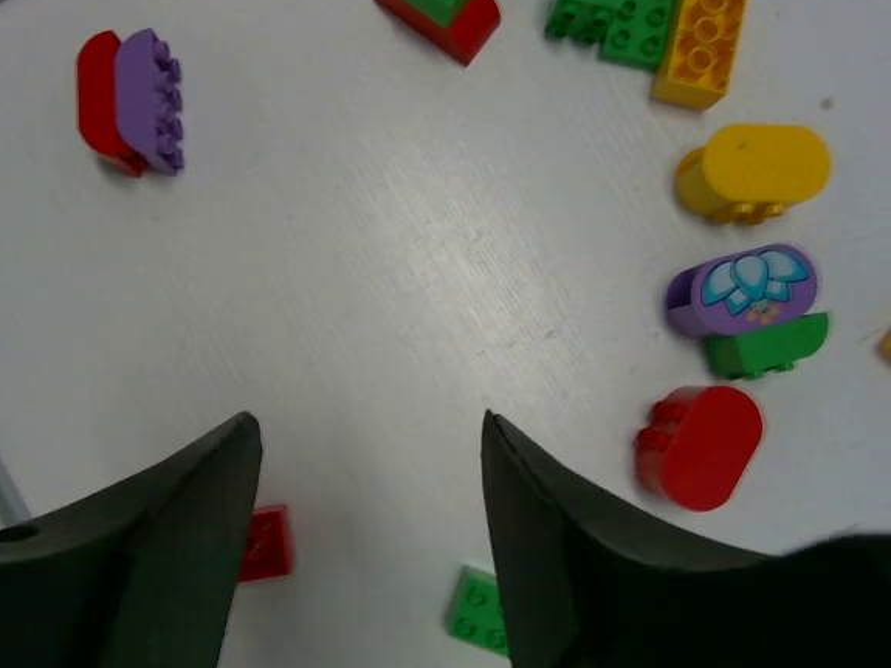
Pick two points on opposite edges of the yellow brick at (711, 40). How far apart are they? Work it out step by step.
Physical span ≈ 3.5 cm
Edge pixels: (671, 31), (737, 47)
Span in pixels = √((737 − 671)² + (47 − 31)²) = 68 px
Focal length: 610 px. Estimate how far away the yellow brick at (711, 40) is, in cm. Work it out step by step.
Distance from the camera = focal length × physical span ÷ span in pixels = 610 × 3.5 ÷ 68 = 31.4 cm
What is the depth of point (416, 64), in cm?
32.6
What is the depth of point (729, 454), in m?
0.288
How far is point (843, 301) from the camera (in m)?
0.323
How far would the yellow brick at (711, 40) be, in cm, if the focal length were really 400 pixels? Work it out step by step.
Distance from the camera = focal length × physical span ÷ span in pixels = 400 × 3.5 ÷ 68 = 20.6 cm
